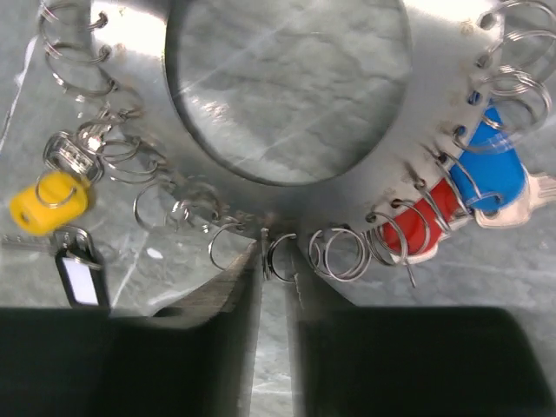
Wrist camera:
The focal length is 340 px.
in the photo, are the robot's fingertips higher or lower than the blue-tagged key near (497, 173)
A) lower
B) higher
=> A
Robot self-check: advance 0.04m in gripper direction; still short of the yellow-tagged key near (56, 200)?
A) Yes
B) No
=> B
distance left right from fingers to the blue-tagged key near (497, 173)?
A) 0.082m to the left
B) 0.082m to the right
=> B
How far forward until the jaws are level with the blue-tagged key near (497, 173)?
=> 0.007m
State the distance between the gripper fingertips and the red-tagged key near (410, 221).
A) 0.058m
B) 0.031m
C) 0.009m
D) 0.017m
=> A
